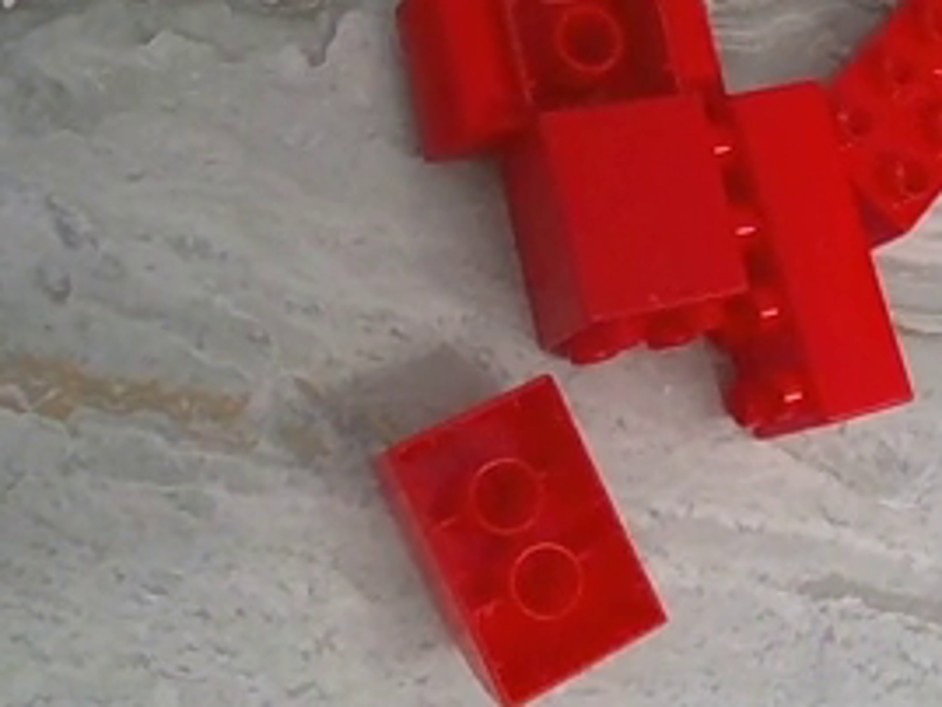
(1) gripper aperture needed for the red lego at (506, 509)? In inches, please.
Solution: The red lego at (506, 509): about 1.3 inches.
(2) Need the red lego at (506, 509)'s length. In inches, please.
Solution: I'd guess 1.9 inches.
